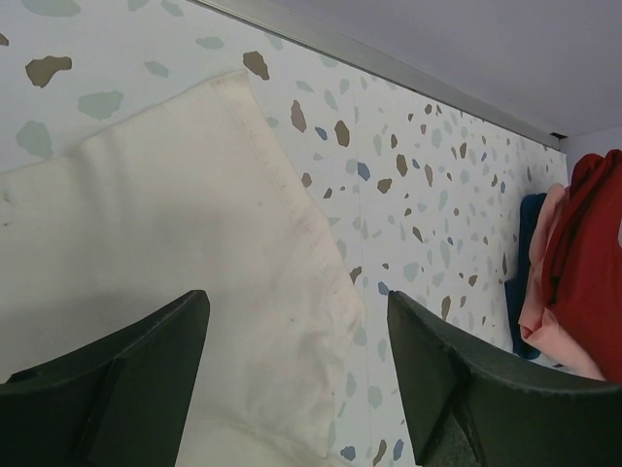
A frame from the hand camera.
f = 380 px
left or right to line up w/ the cloth located at (x=185, y=198)?
=> left
How far to go forward till I'm level with the cloth located at (x=185, y=198)? Report lengths in inches.
=> 2.5 inches
